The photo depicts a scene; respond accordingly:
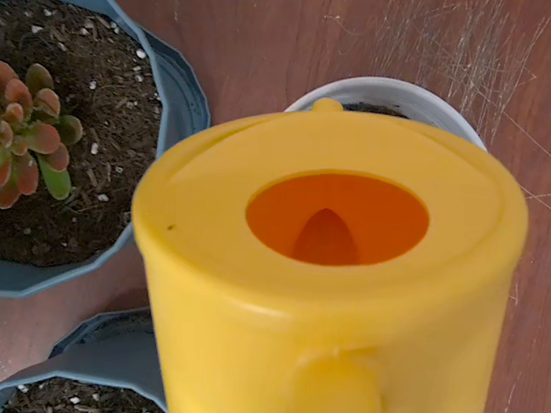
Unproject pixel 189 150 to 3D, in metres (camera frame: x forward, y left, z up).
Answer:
(0.123, 0.019, 0.013)

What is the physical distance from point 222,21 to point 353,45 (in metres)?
0.093

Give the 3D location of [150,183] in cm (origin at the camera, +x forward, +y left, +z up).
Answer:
(11.2, 2.6, 0.5)

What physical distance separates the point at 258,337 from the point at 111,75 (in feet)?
0.688

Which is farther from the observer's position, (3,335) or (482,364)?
(3,335)

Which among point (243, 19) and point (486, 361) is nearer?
point (486, 361)

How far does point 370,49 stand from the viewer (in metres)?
0.354

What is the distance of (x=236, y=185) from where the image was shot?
0.366 feet

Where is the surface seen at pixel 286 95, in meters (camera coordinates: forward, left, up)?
(0.354, -0.010, 0.074)

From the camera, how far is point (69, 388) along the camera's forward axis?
0.281 meters

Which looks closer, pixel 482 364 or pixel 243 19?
pixel 482 364

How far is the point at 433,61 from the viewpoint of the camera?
354 millimetres

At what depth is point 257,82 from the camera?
35.3 cm

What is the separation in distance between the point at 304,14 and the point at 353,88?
0.130 m

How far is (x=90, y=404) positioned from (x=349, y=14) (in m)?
0.278

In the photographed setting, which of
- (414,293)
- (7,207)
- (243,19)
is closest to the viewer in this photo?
(414,293)

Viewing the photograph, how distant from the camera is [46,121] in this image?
250 mm

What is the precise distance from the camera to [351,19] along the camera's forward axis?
0.353m

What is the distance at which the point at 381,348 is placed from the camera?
0.272 feet

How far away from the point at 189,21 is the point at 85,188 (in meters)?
0.145

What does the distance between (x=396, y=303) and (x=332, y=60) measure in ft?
0.969

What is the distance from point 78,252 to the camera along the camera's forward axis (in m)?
0.268

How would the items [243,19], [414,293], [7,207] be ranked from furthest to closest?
1. [243,19]
2. [7,207]
3. [414,293]
